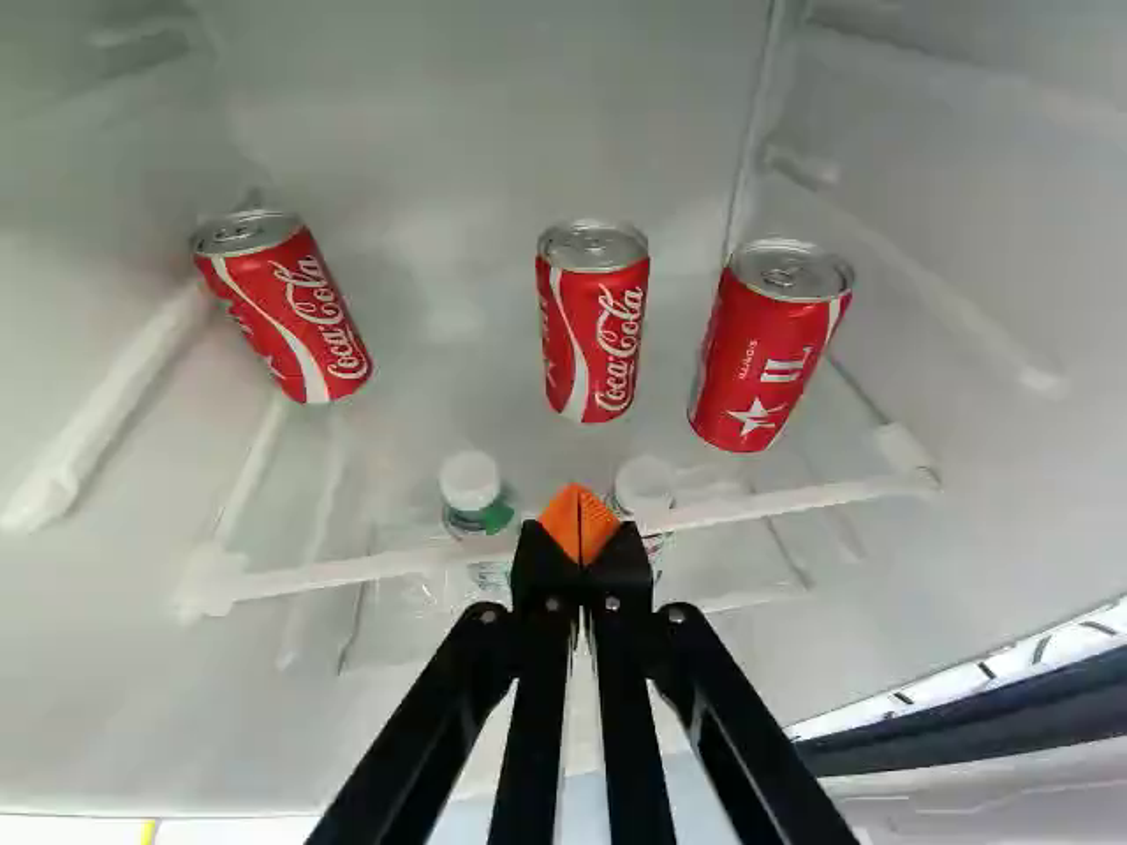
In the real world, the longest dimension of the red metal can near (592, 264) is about eleven centimetres.
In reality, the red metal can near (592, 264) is five centimetres wide.
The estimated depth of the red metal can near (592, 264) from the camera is twenty centimetres.
